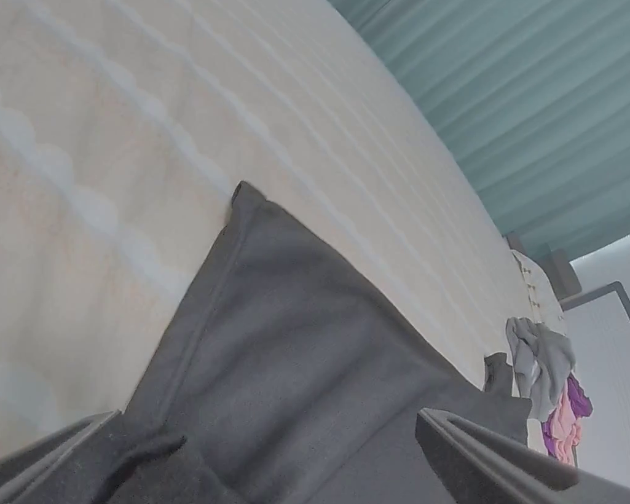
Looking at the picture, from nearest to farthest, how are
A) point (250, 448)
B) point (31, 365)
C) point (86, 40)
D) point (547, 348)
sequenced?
point (31, 365)
point (250, 448)
point (86, 40)
point (547, 348)

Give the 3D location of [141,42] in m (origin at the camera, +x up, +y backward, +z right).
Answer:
(0.157, -0.190, -0.123)

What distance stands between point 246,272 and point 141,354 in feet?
0.23

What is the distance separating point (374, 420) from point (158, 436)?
0.467 ft

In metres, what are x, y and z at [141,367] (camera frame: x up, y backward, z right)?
(-0.047, -0.113, -0.070)

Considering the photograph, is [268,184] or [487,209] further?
[487,209]

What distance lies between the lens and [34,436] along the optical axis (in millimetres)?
72

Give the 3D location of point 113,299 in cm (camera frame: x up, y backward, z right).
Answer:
(-1.9, -11.5, -8.3)

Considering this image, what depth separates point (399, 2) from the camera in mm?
1147

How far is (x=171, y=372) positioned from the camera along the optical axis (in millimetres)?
119

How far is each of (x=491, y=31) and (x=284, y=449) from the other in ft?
5.34

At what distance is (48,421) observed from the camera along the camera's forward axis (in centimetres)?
7.8

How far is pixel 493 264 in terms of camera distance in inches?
32.41

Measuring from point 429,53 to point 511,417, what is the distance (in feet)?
4.61

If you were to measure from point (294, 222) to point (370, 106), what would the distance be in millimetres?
441

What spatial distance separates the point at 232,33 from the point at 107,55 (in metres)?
0.18

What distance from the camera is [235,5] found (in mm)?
346

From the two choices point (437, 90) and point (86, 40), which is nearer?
point (86, 40)

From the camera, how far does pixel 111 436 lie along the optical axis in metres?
0.08

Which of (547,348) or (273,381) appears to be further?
(547,348)

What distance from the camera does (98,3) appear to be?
0.566 feet

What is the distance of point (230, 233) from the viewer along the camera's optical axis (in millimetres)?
175

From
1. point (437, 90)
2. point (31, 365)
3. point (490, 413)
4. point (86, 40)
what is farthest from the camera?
point (437, 90)
